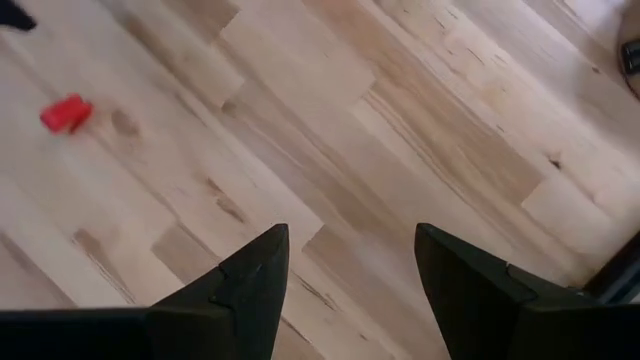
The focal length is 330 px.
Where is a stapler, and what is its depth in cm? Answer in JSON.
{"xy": [66, 112], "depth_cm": 28.6}
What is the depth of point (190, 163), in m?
0.300
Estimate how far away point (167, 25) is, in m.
0.303
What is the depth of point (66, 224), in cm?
30.5
